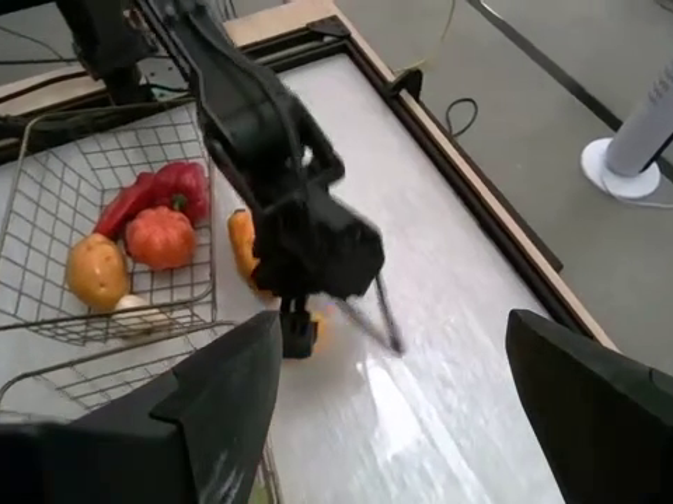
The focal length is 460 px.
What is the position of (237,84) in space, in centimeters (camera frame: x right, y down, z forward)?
(-7.3, -12.4, 33.8)

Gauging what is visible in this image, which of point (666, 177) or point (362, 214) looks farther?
point (666, 177)

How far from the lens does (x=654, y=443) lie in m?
0.059

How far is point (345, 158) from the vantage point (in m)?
0.698

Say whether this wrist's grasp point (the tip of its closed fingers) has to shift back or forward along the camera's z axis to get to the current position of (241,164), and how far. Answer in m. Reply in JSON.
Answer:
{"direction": "forward", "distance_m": 0.227}

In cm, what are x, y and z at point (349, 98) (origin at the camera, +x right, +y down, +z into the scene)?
(2.3, -25.9, 76.4)

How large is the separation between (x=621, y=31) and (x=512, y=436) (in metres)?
2.633

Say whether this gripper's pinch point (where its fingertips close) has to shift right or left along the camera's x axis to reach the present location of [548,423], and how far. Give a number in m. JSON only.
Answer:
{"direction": "right", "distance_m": 0.027}

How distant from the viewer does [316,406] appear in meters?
0.515

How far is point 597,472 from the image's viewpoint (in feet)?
0.233

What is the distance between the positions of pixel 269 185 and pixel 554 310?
1.337 ft

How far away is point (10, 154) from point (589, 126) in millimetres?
2091

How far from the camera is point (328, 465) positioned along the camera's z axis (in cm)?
48.6

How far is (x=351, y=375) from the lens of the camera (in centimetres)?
53.3

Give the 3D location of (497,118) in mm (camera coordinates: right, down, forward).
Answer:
(720, -600, 2002)

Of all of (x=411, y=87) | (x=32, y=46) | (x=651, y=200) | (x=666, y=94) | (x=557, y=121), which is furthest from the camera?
(x=557, y=121)

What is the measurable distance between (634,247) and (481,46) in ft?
4.100

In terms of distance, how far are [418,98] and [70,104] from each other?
0.570 metres

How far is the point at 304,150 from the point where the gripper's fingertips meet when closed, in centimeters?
29.9

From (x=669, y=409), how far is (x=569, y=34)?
279.7 centimetres

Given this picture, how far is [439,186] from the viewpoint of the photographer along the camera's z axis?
0.668 meters

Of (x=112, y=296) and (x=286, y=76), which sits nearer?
(x=112, y=296)

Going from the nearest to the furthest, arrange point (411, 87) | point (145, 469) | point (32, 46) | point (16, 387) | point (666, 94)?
point (145, 469) < point (16, 387) < point (411, 87) < point (32, 46) < point (666, 94)

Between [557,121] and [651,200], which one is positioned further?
[557,121]

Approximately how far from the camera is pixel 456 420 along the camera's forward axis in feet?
1.661

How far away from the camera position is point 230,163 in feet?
1.112

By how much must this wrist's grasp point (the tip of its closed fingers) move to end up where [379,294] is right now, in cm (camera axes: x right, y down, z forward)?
(4.1, 3.5, 46.7)
